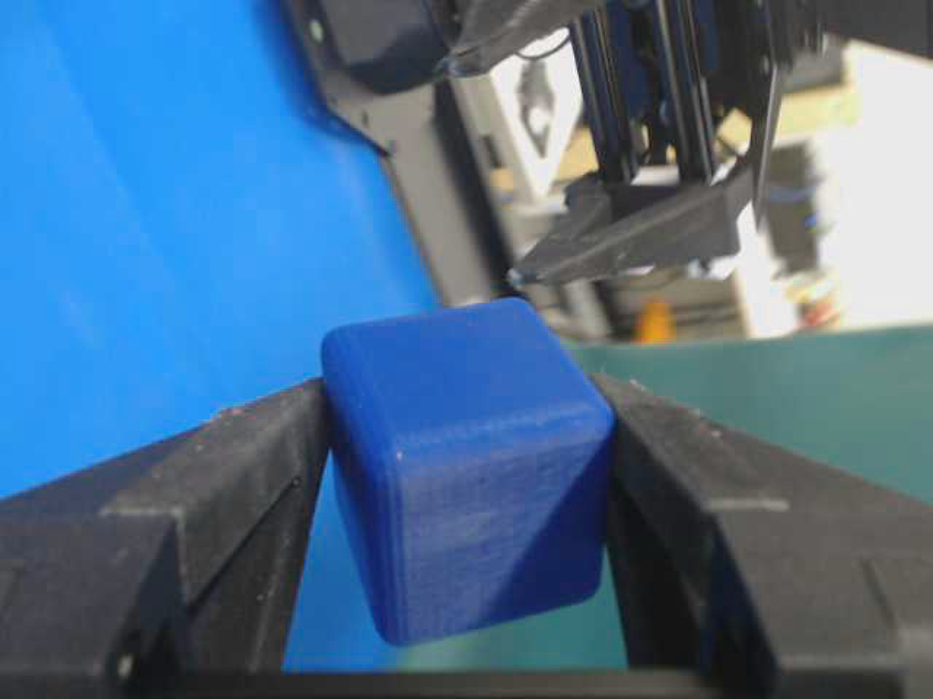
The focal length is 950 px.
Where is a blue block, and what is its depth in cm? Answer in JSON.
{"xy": [474, 430], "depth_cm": 13.7}
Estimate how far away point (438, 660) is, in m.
0.628
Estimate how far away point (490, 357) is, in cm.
15.6
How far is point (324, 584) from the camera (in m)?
0.587
